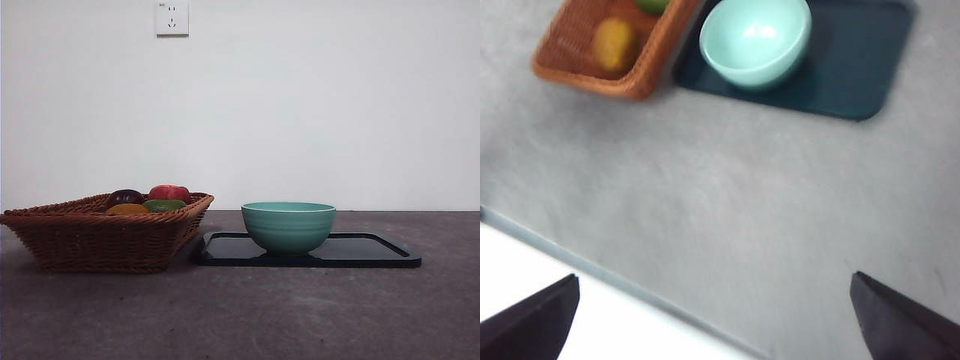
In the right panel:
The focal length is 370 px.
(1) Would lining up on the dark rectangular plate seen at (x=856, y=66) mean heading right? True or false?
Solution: true
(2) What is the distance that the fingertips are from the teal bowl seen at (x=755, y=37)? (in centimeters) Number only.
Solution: 40.9
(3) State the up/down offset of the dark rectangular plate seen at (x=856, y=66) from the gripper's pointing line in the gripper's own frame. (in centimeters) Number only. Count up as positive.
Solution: 5.6
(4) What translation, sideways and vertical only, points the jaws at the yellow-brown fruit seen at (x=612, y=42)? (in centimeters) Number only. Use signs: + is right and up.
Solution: [-13.2, 8.2]
